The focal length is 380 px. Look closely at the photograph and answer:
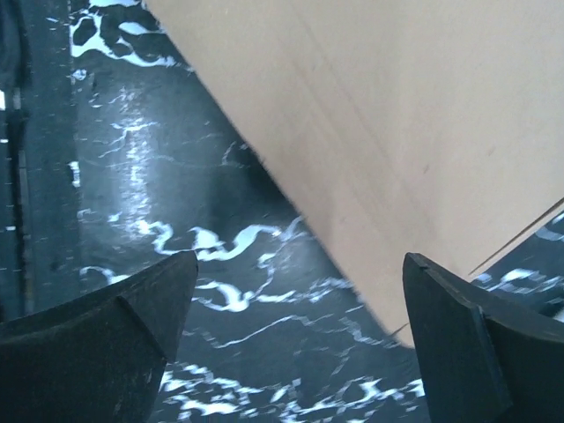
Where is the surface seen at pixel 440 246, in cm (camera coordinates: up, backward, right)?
(-2.2, -23.1, 9.9)

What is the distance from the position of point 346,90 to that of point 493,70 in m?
0.091

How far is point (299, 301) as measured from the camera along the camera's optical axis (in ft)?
0.948

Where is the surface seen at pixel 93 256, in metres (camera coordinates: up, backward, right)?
(-0.030, -0.263, -0.124)

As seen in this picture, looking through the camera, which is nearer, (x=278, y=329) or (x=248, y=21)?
(x=248, y=21)

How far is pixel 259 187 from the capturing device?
0.886ft

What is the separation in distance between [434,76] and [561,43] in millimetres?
87

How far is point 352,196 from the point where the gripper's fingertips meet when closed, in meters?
0.081

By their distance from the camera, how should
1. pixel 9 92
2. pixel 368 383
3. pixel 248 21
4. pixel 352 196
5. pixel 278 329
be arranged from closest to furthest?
pixel 248 21, pixel 352 196, pixel 9 92, pixel 278 329, pixel 368 383

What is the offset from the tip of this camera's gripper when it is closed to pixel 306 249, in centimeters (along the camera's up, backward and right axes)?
(-0.9, -13.4, 1.2)

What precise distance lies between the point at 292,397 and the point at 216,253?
5.27 inches

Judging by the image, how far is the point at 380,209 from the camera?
221 mm

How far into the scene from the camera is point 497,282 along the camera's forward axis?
0.312 meters

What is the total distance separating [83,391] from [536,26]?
27.4cm

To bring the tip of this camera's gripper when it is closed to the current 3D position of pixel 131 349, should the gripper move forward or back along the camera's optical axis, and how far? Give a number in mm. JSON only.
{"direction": "back", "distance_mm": 49}

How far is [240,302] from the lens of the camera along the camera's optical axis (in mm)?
283

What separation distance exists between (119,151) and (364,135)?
0.156 meters

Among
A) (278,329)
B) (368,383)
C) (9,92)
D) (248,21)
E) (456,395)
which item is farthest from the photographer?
(368,383)

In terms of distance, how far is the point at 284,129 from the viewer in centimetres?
20.4

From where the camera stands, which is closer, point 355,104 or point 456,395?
point 456,395

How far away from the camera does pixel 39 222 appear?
258 mm

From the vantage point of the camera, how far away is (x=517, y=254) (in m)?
0.310

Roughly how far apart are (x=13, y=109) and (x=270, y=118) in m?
0.164

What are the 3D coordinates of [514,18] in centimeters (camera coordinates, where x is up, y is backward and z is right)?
(11.3, -21.0, 13.5)

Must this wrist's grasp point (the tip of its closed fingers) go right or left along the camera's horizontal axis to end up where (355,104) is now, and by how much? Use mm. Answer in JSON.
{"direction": "right", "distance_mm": 34}

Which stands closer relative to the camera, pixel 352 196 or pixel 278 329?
pixel 352 196

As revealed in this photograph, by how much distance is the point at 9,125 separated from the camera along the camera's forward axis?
24.8 centimetres
